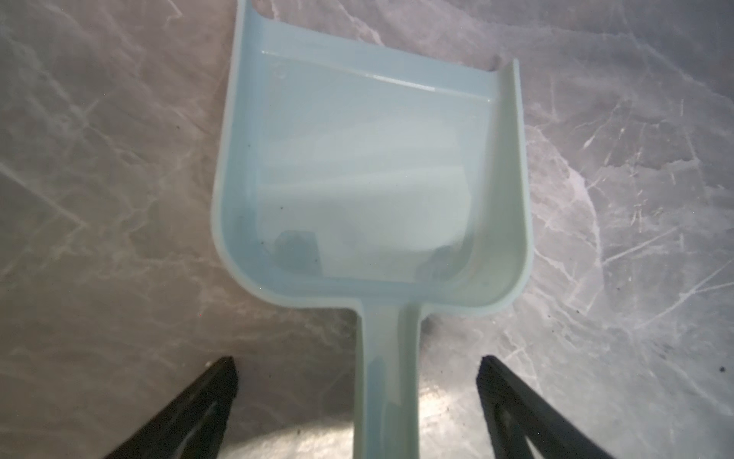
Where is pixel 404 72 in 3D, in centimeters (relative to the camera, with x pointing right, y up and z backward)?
(2.3, 7.0, -12.7)

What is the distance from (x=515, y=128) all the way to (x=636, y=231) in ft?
0.321

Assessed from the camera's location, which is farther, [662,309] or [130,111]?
[662,309]

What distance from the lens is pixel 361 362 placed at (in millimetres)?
83

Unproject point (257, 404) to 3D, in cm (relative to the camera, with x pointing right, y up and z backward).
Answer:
(-3.9, -6.6, -10.0)

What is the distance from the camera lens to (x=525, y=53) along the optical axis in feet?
0.472

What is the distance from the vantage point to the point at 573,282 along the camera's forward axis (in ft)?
0.451

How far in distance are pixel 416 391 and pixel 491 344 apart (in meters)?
0.061

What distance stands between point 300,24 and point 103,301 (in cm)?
13.1

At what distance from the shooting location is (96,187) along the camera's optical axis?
95 mm

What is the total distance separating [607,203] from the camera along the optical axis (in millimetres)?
147

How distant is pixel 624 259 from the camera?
146mm

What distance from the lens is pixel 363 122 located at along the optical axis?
120 mm

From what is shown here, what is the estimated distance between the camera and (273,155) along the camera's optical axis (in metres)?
0.110

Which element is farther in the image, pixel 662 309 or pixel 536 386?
pixel 662 309

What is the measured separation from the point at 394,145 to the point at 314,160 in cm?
3.8

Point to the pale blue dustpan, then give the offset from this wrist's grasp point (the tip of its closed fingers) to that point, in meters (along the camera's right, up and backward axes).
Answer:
[358,159], offset (0.001, 0.079, -0.024)

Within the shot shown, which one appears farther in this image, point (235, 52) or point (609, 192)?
point (609, 192)
